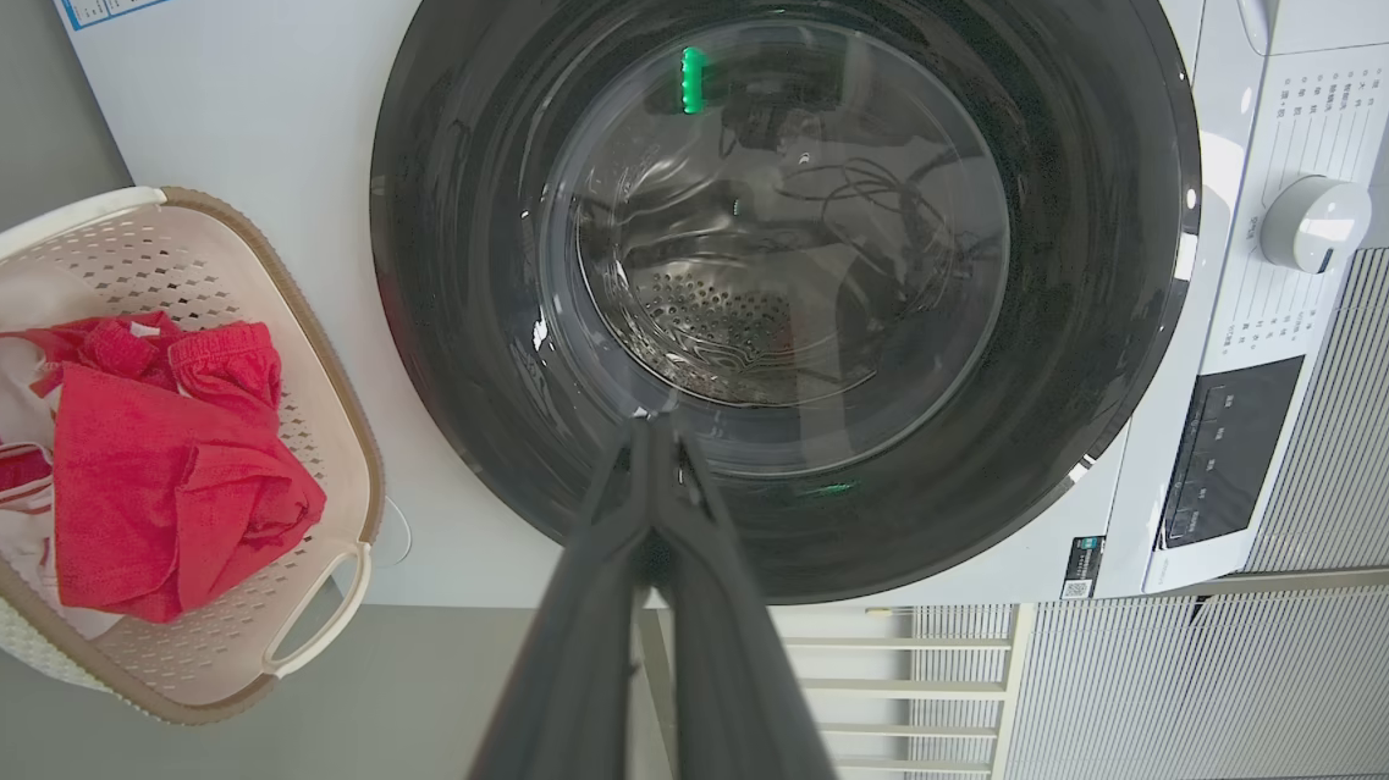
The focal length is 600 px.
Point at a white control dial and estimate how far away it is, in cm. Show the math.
Position in the image: (1313, 222)
Opposite edges: (1302, 271), (1326, 177)
Size in pixels = √((1326 − 1302)² + (271 − 177)²) = 97 px
True size ≈ 5.1 cm
Depth = focal length × true size ÷ size in pixels = 600 × 5.1 ÷ 97 = 31.5 cm
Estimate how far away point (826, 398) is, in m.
0.40
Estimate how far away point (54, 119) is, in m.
0.36
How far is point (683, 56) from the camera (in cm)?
31.5
